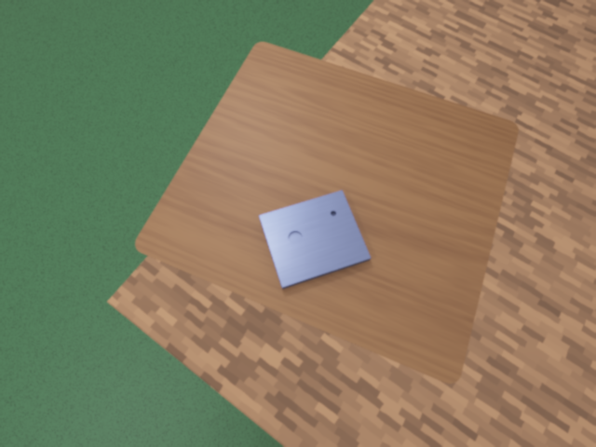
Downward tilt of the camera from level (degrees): 69
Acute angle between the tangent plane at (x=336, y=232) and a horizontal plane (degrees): 0
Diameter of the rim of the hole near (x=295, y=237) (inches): 0.8
